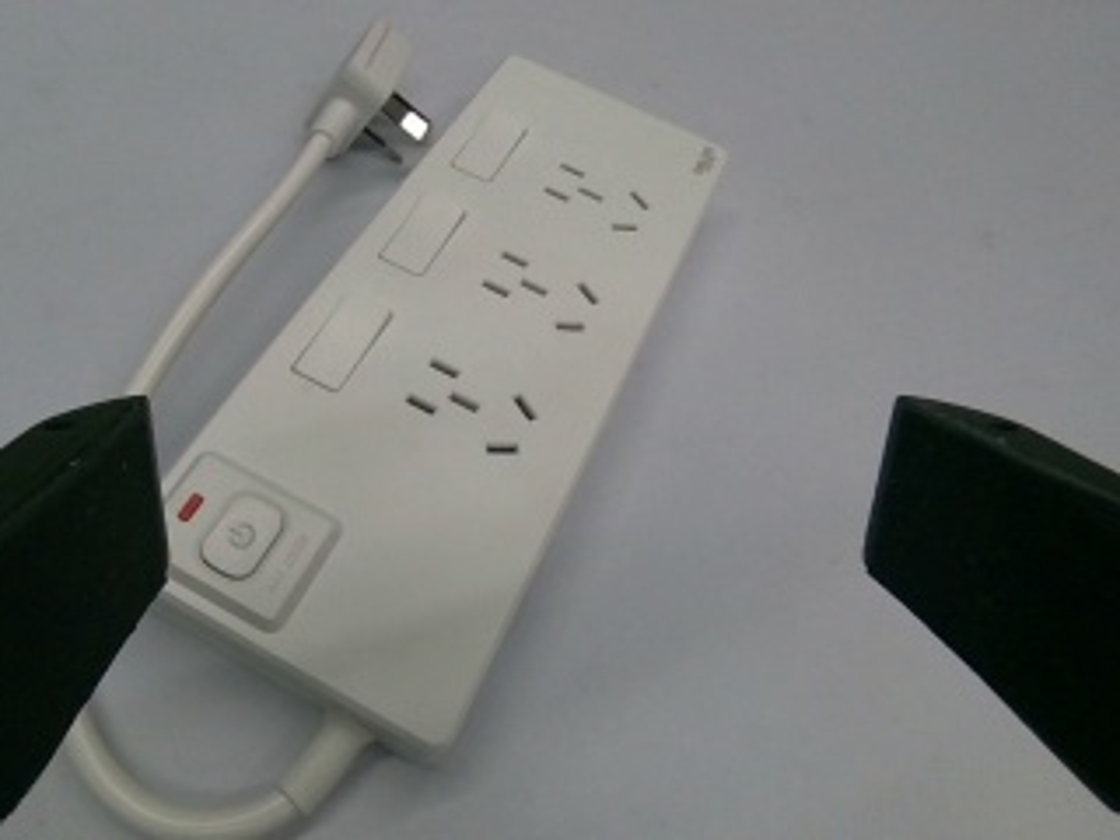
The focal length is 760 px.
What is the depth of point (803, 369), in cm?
24.6
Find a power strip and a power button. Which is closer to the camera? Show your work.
Power strip: pixel (477, 383), depth ~ 19.7 cm
Power button: pixel (246, 537), depth ~ 16.7 cm
Comparison: 16.7 < 19.7
Answer: power button
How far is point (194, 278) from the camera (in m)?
0.23
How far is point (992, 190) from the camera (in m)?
0.30
